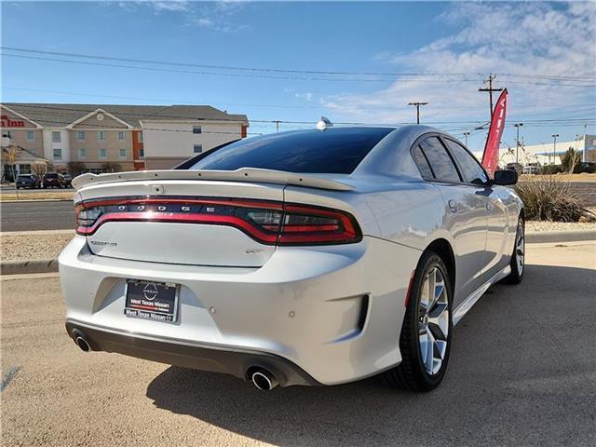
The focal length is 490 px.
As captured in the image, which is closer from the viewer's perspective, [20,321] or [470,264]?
[470,264]

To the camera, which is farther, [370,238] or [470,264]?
[470,264]

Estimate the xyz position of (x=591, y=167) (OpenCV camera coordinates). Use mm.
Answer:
(38689, -7419, 64375)

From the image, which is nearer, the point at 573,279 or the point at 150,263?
the point at 150,263

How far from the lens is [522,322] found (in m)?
4.11

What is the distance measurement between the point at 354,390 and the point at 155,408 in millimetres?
1145

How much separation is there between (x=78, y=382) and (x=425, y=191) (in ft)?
8.15

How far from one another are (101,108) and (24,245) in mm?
61238

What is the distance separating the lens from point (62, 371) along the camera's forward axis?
329 cm

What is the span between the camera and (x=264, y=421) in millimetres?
2572

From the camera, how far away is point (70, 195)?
30.6 metres

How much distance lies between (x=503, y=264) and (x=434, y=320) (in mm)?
2065

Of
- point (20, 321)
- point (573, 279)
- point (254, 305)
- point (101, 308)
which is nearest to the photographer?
point (254, 305)

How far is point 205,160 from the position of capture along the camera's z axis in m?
3.62

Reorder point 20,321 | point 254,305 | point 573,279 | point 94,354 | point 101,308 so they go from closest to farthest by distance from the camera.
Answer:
point 254,305 < point 101,308 < point 94,354 < point 20,321 < point 573,279

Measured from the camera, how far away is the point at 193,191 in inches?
91.2

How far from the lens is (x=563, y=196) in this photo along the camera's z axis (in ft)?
34.0

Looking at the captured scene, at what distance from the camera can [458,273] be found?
3.33 meters

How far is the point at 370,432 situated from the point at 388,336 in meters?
0.49

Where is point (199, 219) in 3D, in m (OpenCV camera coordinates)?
(-0.46, -0.02, 2.28)

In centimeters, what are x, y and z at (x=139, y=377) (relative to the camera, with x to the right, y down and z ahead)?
(-103, 100, 318)

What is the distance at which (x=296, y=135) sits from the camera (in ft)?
12.1

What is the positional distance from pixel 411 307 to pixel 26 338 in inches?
123
